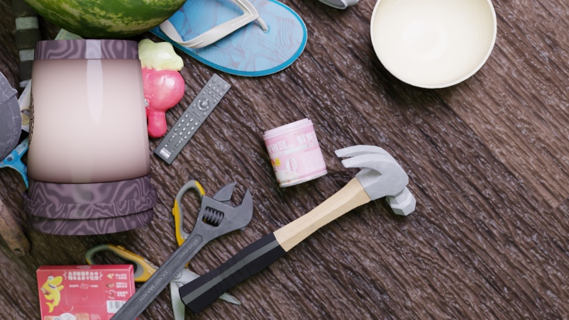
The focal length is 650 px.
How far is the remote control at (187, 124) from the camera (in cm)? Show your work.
Edges: (223, 79), (161, 158)
True span across the line of sight ≈ 14.0 cm
Span in pixels = √((223 − 161)² + (158 − 79)²) = 100 px
Depth = focal length × true span ÷ span in pixels = 650 × 14.0 ÷ 100 = 91.0 cm
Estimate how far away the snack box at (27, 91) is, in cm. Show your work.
Edges: (75, 34), (21, 129)
True span across the line of sight ≈ 15.0 cm
Span in pixels = √((75 − 21)² + (129 − 34)²) = 109 px
Depth = focal length × true span ÷ span in pixels = 650 × 15.0 ÷ 109 = 89.4 cm
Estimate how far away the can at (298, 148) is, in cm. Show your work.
Edges: (286, 124), (304, 182)
True span across the line of sight ≈ 8.0 cm
Span in pixels = √((304 − 286)² + (182 − 124)²) = 61 px
Depth = focal length × true span ÷ span in pixels = 650 × 8.0 ÷ 61 = 85.2 cm
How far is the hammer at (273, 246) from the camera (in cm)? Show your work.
Edges: (182, 286), (407, 180)
True span across the line of sight ≈ 32.1 cm
Span in pixels = √((407 − 182)² + (286 − 180)²) = 249 px
Depth = focal length × true span ÷ span in pixels = 650 × 32.1 ÷ 249 = 83.8 cm
